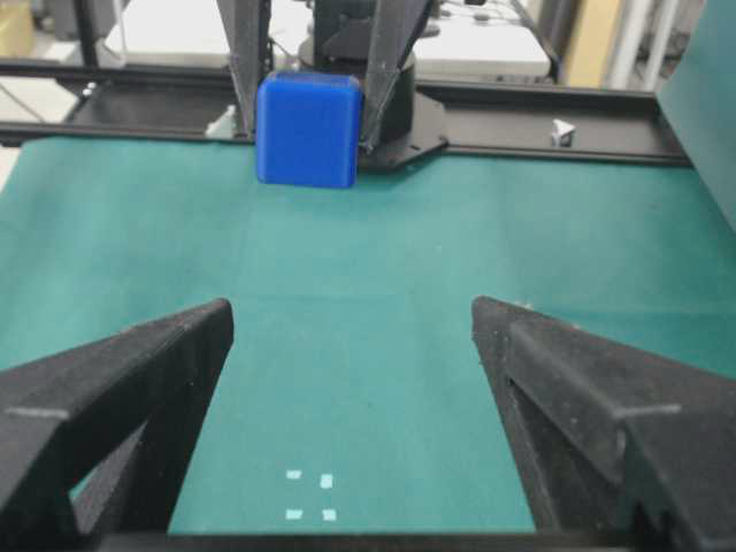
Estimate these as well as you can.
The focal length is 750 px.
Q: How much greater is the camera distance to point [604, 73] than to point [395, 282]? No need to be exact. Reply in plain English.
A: Point [604, 73] is 1.32 meters farther back.
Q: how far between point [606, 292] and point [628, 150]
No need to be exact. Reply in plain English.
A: I get 0.25 meters.
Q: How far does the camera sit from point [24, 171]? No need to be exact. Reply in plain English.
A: Roughly 0.67 meters.
